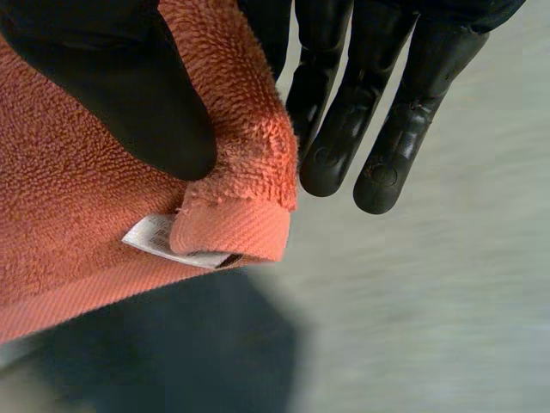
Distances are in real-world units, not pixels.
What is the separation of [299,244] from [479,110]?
1.184 ft

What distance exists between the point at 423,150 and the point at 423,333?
1.073 ft

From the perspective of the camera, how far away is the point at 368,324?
0.630 meters

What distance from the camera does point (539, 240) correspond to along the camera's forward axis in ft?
1.714

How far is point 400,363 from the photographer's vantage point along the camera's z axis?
630 millimetres

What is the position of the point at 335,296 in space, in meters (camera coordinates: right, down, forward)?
(0.119, 0.173, 0.634)

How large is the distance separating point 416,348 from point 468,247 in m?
0.211

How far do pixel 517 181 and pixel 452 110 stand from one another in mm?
147

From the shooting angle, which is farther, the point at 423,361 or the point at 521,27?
the point at 423,361

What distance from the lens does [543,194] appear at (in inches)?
19.96

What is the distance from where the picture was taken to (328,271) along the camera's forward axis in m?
0.626

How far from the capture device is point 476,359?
589mm

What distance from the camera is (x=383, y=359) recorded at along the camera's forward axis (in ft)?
2.090

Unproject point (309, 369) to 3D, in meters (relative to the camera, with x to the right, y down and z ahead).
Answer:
(0.077, 0.338, 0.688)

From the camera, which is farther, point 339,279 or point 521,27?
point 339,279

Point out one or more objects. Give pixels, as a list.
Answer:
- small white label (159, 242)

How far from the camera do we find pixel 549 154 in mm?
493
